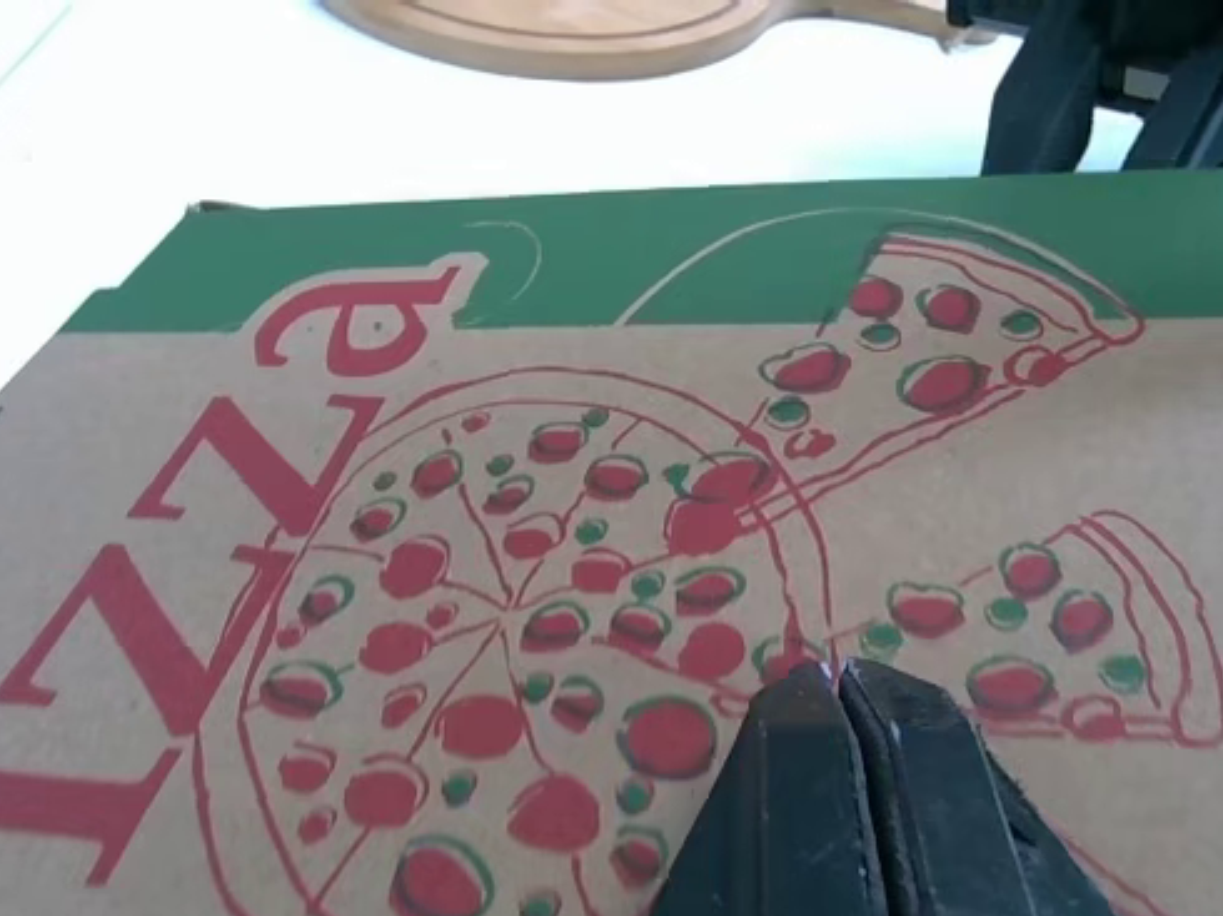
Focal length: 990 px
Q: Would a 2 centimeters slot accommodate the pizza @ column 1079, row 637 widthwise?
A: no
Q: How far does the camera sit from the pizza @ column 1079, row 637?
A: 10.9 centimeters
